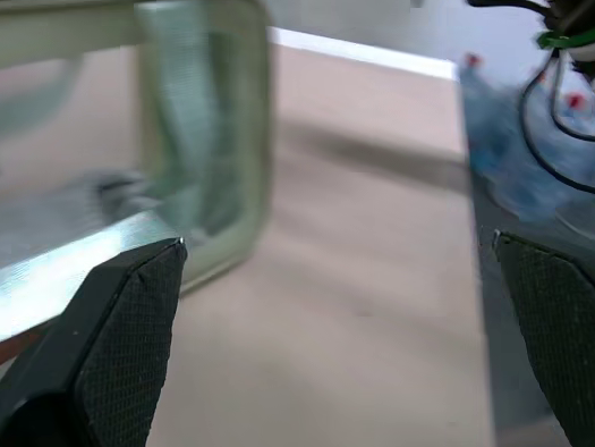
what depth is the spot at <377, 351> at Roughly 23.0 centimetres from the viewpoint.
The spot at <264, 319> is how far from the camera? 23.8 centimetres or so.
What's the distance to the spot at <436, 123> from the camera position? Depth: 48.8 centimetres.
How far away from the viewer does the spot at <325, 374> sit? 21.5 centimetres from the camera.
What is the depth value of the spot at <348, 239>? It's roughly 30.2 centimetres from the lens.
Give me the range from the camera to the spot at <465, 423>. Around 20.3 centimetres.
